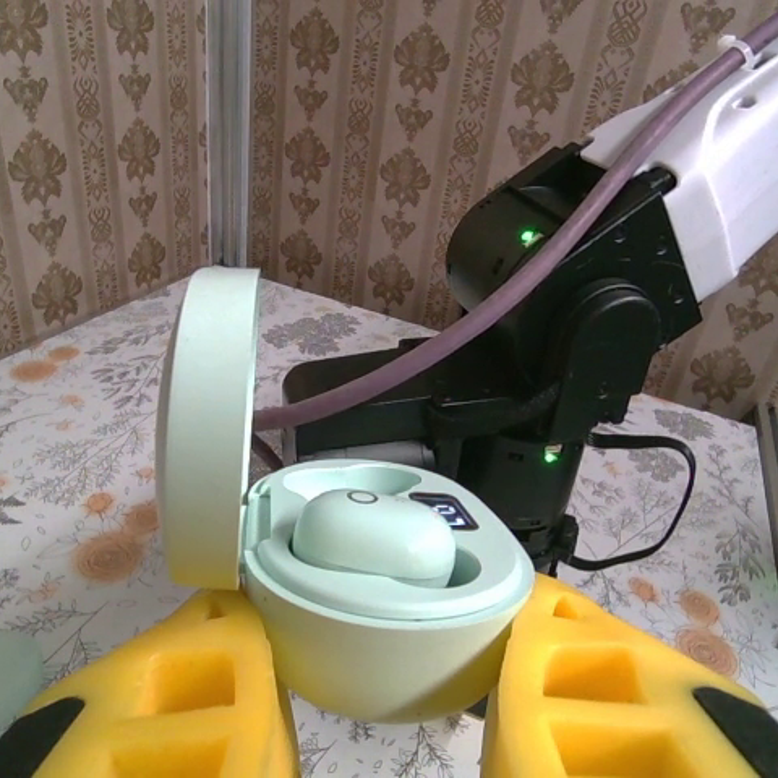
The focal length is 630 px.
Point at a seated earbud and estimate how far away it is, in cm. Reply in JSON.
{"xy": [354, 530], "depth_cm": 7.6}
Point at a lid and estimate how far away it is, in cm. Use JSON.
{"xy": [205, 409], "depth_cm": 6.5}
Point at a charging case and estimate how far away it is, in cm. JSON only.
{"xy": [371, 647], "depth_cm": 7.0}
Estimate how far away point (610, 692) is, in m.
0.070
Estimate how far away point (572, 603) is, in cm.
8.0
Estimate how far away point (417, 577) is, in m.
0.075
